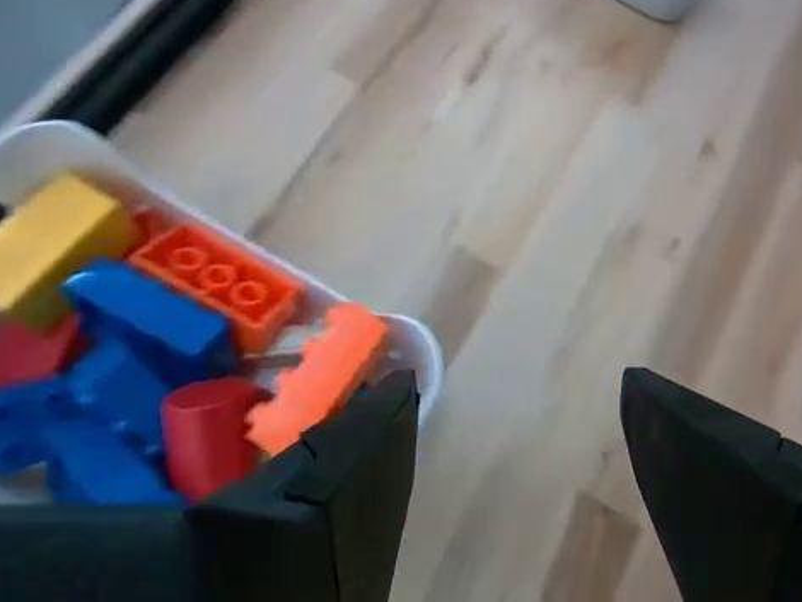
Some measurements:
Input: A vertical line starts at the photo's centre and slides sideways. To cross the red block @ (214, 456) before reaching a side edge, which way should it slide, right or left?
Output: left
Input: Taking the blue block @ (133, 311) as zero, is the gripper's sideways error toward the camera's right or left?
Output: right
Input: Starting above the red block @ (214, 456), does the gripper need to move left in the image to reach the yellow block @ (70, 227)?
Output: yes
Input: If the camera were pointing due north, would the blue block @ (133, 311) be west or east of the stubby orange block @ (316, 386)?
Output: west
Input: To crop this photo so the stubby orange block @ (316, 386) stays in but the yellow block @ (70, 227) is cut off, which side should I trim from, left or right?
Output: left
